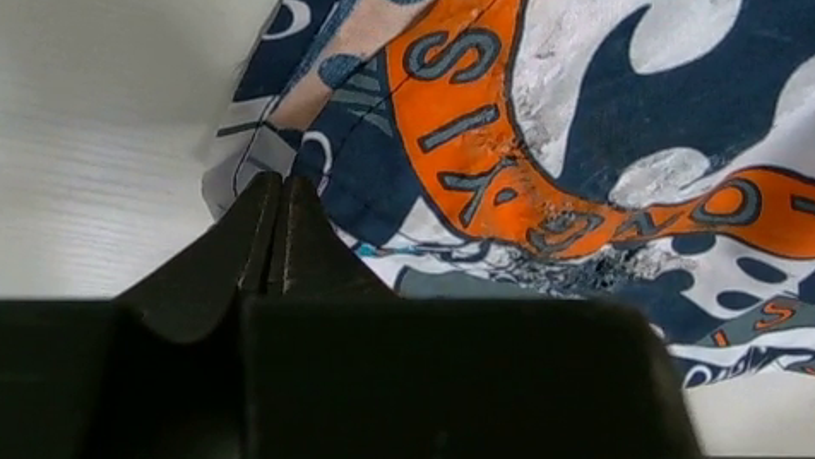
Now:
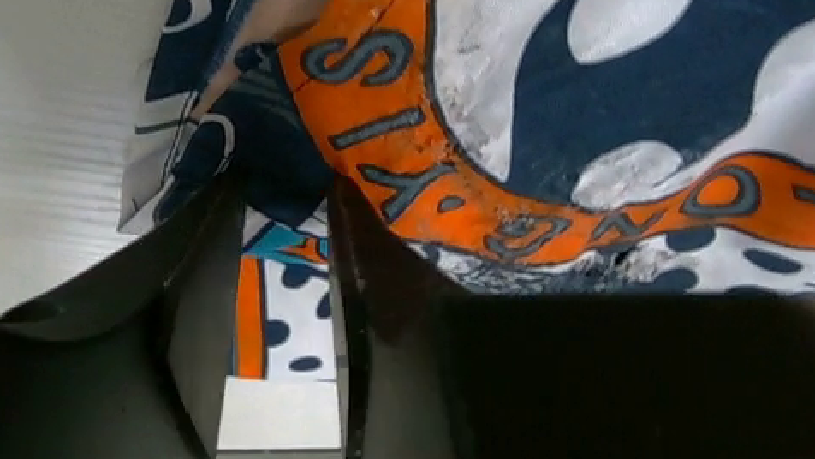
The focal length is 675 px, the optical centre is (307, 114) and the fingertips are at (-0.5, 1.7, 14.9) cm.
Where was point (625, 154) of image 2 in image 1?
[661, 158]
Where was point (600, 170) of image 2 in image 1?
[637, 172]
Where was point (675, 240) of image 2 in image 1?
[680, 243]
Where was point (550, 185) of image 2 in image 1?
[593, 184]
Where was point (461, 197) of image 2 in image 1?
[515, 190]
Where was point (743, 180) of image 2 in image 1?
[748, 192]
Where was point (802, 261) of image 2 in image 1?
[786, 270]
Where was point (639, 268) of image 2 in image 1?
[645, 265]
